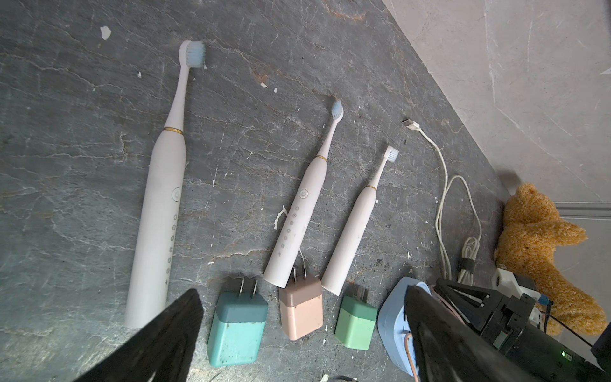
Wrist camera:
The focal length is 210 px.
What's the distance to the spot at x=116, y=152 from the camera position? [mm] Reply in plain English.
Approximately 166 millimeters.
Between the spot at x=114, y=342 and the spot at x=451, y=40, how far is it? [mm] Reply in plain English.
I'd say 581 millimeters.
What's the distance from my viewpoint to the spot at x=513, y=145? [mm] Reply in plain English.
Its depth is about 520 millimeters.
